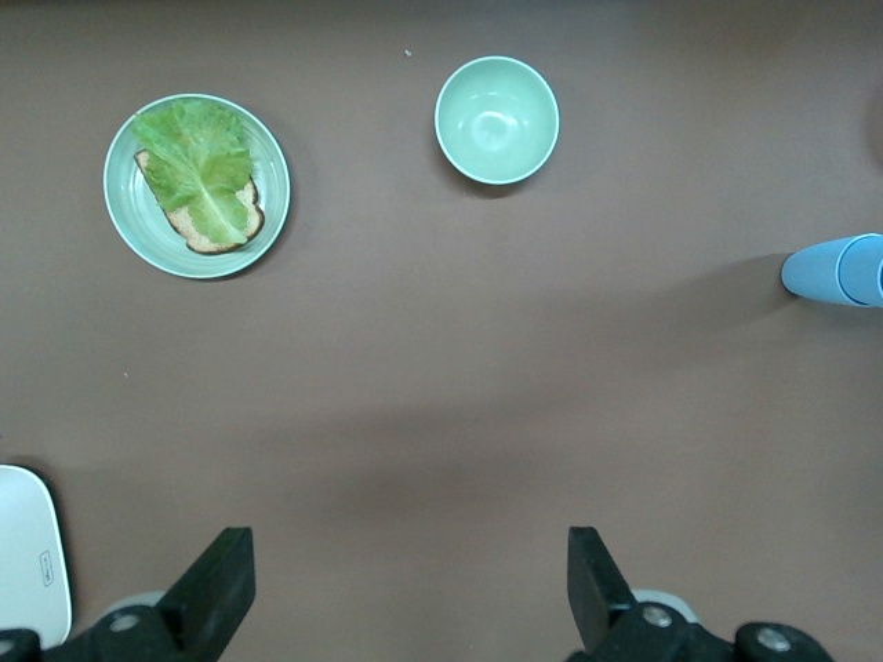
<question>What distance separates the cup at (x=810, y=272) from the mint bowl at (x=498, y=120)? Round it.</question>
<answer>40 centimetres</answer>
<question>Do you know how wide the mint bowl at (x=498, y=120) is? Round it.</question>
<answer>14 centimetres</answer>
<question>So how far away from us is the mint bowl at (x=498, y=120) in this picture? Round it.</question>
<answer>61 centimetres</answer>
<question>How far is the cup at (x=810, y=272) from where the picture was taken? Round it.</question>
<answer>61 centimetres</answer>
